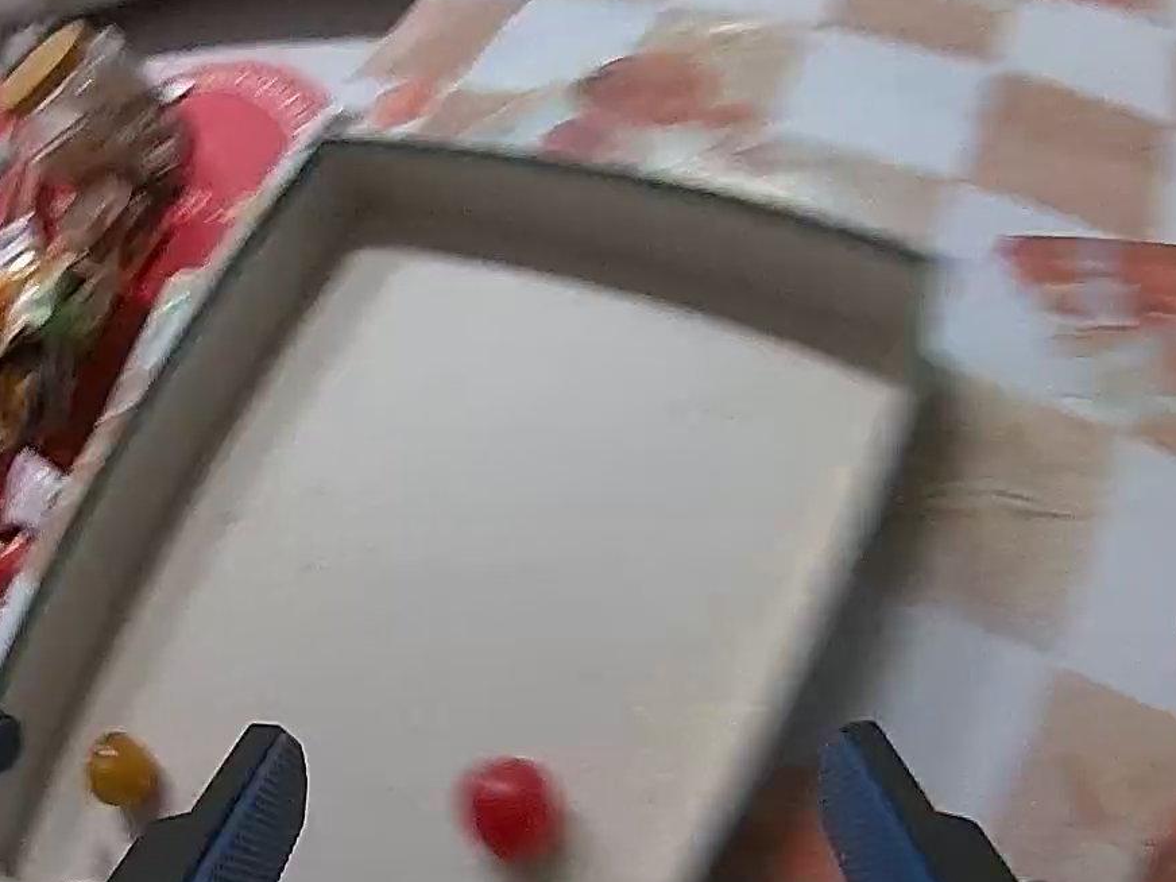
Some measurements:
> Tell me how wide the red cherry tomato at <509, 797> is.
About 20mm
